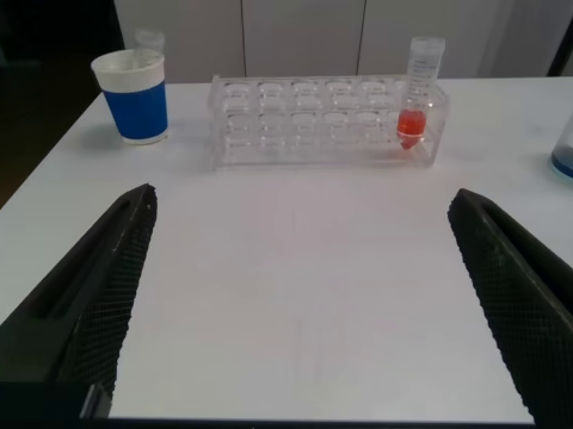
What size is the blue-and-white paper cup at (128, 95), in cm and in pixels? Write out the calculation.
Actual size ≈ 10.8 cm
Opposite edges: (126, 50), (132, 143)
Size in the image = sqrt((132 - 126)^2 + (143 - 50)^2) = 93 px
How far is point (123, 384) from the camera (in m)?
0.23
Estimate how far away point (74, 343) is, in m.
0.07
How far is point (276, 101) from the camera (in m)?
0.39
